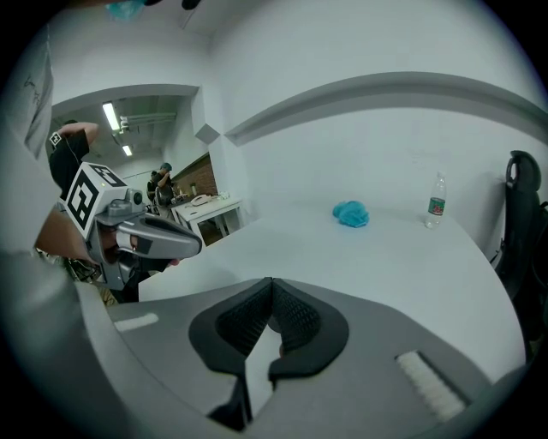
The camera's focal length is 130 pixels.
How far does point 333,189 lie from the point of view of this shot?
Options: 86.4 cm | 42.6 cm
86.4 cm
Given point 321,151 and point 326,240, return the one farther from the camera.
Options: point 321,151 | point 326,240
point 321,151
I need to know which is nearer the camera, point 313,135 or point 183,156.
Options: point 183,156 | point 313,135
point 313,135
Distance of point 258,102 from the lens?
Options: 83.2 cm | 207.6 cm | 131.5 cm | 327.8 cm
83.2 cm
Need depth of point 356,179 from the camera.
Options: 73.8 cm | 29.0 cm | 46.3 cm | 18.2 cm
73.8 cm
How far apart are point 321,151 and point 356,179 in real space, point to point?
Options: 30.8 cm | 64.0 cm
30.8 cm
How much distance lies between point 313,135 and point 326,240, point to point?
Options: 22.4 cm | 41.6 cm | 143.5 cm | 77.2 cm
77.2 cm
